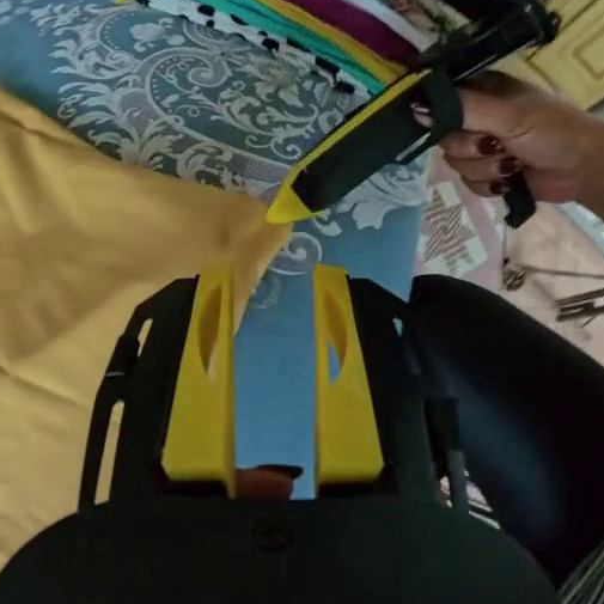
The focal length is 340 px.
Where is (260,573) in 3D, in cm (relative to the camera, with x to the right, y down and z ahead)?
(-0.6, 4.3, 4.3)

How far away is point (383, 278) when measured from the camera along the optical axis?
0.998ft

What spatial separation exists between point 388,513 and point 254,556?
24 mm

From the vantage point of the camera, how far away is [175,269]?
24.7cm

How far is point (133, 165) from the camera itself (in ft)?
0.837

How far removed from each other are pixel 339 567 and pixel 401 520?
1.4cm

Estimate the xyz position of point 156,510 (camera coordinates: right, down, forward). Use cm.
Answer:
(-2.5, 3.7, 4.9)

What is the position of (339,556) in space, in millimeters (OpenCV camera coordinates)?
(7, 42, 46)

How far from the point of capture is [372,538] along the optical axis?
0.160ft

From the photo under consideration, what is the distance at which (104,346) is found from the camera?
216 mm

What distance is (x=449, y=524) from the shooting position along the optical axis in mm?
51

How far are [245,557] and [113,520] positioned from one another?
2.4 cm

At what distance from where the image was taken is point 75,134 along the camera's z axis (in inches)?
9.82

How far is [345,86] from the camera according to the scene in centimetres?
34.0

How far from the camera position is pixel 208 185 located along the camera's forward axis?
272 millimetres
